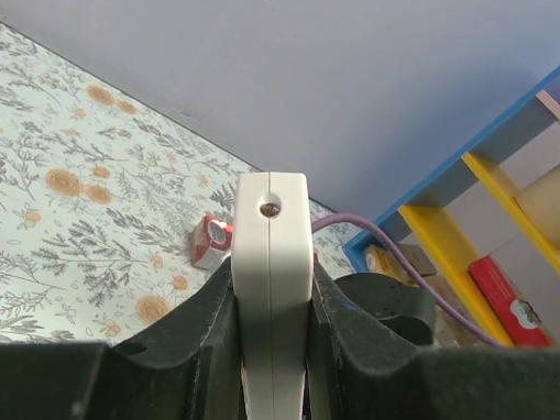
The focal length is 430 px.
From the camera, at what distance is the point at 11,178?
44.8cm

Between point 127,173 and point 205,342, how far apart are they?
52.7 cm

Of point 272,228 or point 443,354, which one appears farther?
point 272,228

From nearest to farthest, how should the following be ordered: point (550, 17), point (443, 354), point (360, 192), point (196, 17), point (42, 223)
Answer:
point (443, 354) → point (42, 223) → point (196, 17) → point (550, 17) → point (360, 192)

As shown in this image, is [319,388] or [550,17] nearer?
[319,388]

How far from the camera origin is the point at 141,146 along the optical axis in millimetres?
621

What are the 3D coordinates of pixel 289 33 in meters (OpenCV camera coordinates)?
(0.015, -0.274, 0.673)

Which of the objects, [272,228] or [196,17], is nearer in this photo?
[272,228]

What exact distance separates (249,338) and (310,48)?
0.65 m

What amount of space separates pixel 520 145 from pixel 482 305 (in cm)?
28.8

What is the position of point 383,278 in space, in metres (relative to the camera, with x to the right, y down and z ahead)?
(0.068, 0.045, 0.282)

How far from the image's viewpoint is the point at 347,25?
2.204 ft

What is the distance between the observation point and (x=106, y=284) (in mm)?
440

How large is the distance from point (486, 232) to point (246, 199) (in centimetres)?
106.0

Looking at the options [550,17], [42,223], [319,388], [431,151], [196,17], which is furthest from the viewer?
[431,151]

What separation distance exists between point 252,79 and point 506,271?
27.78 inches

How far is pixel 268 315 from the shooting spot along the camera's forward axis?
0.11 m

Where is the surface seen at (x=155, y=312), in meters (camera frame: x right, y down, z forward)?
(-0.132, 0.109, 0.456)

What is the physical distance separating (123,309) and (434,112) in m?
0.63

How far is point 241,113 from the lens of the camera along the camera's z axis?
0.76m

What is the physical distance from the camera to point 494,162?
2.464 ft

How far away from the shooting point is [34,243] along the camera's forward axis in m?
0.42

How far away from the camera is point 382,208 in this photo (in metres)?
0.94
